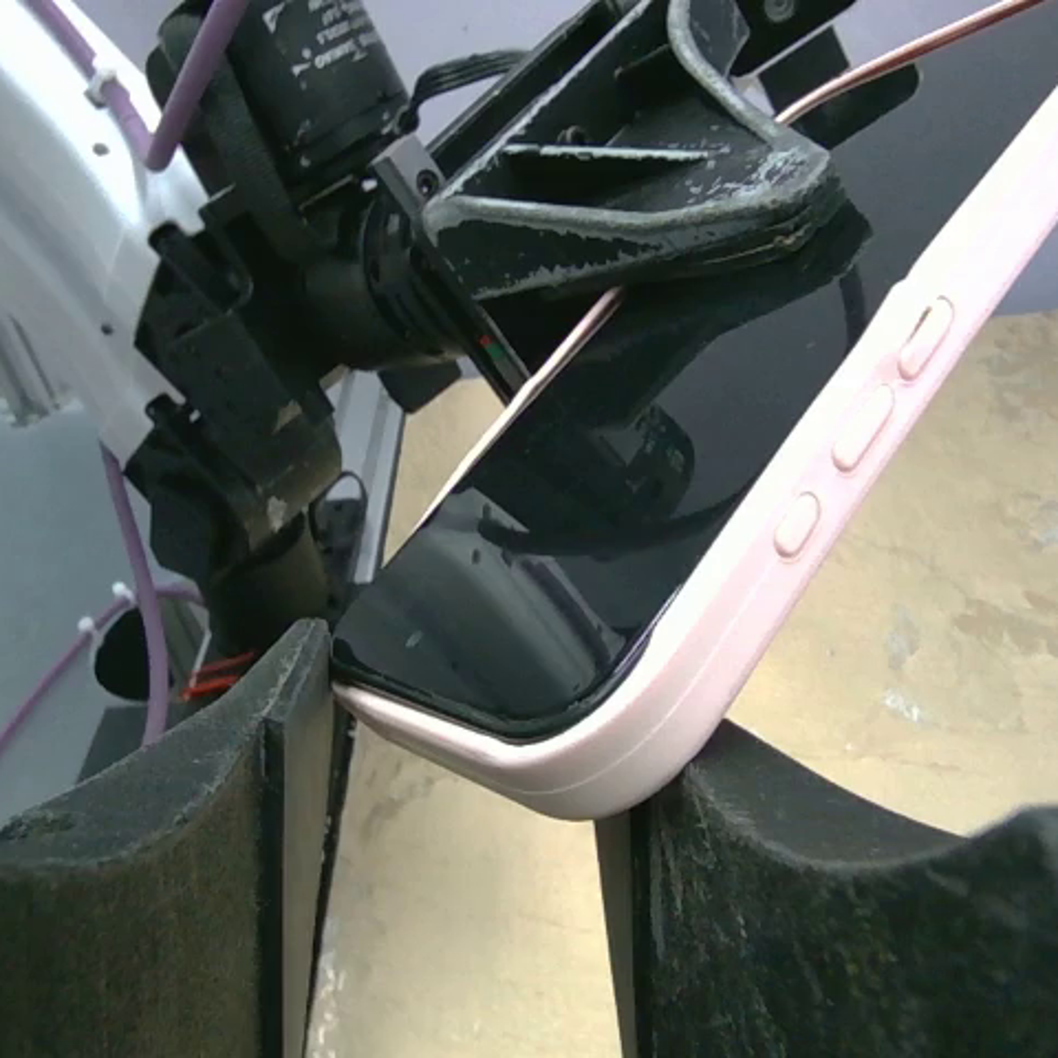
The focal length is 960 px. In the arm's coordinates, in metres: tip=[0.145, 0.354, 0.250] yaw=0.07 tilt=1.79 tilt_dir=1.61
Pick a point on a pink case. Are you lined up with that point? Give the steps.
Pink case: at (583, 772)
Going straight down, the gripper lands at: (464, 642)
Gap right in the image ≈ 0.016 m
Gap up in the image ≈ -0.048 m
Image right, in the arm's axes = (cos(yaw), sin(yaw)) = (cos(0.07), sin(0.07)) = (0.998, 0.070)
Image up, in the arm's axes = (-sin(yaw), cos(yaw)) = (-0.070, 0.998)
Move = gap right × image right + gap up × image up = 0.016 × (0.998, 0.070) + (-0.048) × (-0.070, 0.998) = (0.019, -0.047) m
New position = tip + move = (0.145, 0.354) + (0.019, -0.047) = (0.164, 0.307) m
Distance to move = √(0.019² + (-0.047)²) = 0.051 m
Lined up (within 0.02 m)? 0.051 ≥ 0.02, so no
